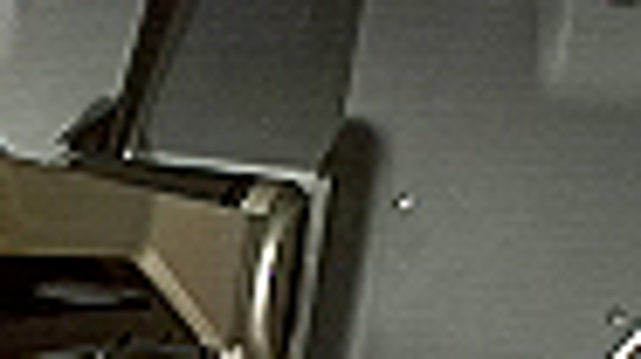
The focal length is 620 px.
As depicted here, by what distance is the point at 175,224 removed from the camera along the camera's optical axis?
0.304 m

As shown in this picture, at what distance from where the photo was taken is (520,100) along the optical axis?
0.418 m

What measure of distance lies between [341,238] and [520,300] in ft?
0.381

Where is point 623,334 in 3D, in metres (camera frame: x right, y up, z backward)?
(0.175, -0.090, -0.373)

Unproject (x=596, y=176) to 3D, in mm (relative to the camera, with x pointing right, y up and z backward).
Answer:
(171, 2, -398)

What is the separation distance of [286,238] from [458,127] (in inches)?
5.42

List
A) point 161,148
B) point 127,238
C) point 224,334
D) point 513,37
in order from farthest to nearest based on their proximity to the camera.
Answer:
point 161,148 > point 513,37 > point 224,334 > point 127,238

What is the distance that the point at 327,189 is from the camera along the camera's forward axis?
0.418 metres

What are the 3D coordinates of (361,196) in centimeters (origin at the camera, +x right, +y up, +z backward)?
(2.7, -1.1, -41.9)

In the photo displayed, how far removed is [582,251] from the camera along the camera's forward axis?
1.279 feet

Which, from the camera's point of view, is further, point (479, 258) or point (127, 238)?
point (479, 258)

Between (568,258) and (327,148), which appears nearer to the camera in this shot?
(568,258)

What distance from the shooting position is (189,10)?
54.4cm

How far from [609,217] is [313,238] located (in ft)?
0.600

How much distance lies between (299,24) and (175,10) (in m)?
0.121

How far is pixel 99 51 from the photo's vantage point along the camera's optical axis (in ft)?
1.712

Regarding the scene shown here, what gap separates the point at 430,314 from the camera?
39.4 cm

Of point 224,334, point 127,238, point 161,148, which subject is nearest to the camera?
point 127,238

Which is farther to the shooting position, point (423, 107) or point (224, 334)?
point (423, 107)

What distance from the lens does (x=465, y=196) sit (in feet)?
1.343

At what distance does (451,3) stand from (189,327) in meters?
0.282

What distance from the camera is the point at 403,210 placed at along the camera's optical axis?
41.3cm

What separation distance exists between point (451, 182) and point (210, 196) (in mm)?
158
